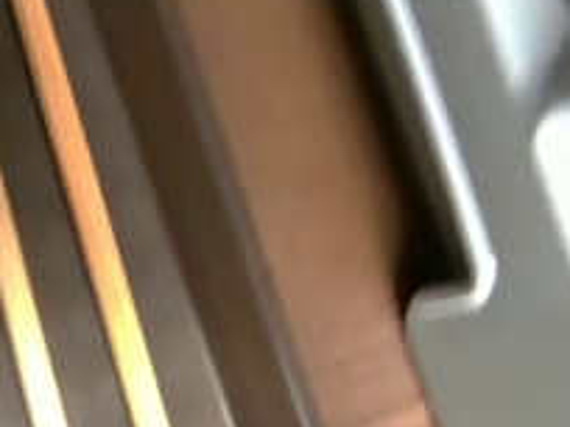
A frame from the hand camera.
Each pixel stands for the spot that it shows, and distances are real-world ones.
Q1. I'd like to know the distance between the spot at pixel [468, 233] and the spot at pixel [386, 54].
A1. 4.6 cm

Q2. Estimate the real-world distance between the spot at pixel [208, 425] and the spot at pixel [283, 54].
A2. 9.0 cm

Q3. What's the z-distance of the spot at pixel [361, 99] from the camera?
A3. 23.5 cm

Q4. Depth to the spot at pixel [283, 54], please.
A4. 22.6 cm

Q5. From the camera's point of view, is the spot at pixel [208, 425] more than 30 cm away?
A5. nope

